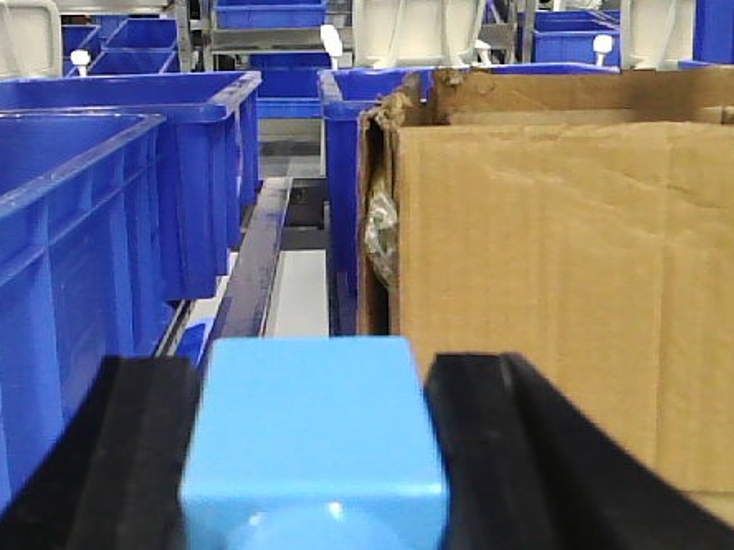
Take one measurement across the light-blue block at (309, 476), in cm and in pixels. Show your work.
Real size ≈ 2.7 cm
Edge pixels: (184, 476), (443, 476)
Size in the image = 443 − 184 = 259 px
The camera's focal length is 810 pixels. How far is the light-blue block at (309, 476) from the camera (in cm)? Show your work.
Depth = focal length × real size / size in the image = 810 × 2.7 / 259 = 8.4 cm
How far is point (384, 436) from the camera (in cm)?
9.3
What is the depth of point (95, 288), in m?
0.466
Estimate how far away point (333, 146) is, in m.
0.694
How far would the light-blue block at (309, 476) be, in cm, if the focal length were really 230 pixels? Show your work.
Depth = focal length × real size / size in the image = 230 × 2.7 / 259 = 2.4 cm
